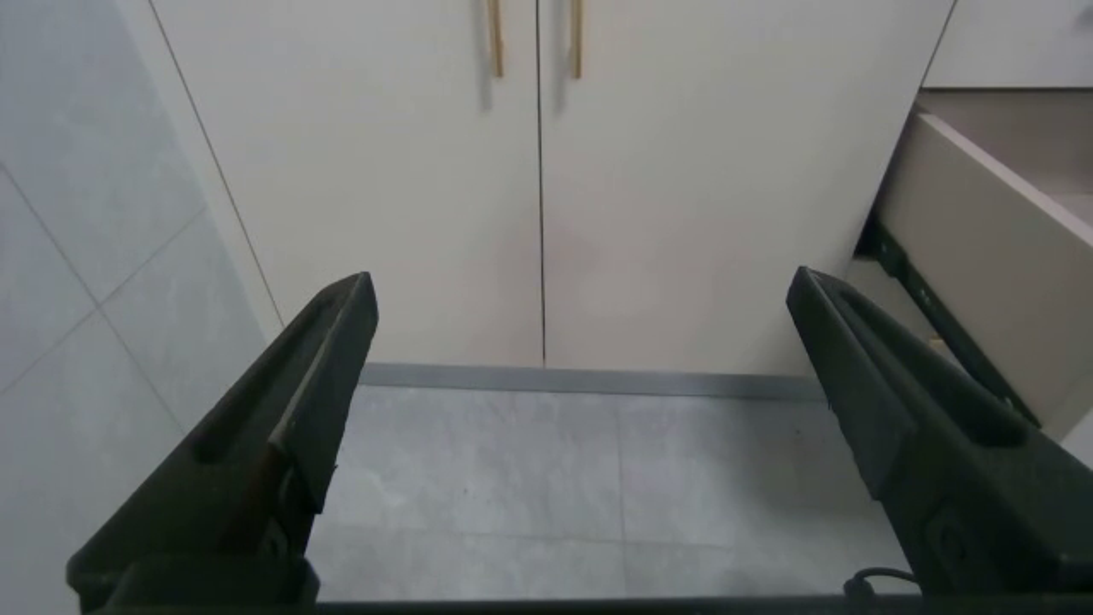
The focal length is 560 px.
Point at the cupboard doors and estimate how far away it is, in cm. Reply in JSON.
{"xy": [683, 171], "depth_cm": 69.5}
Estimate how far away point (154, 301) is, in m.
0.648
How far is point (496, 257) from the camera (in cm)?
79.2
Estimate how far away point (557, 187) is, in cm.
71.7
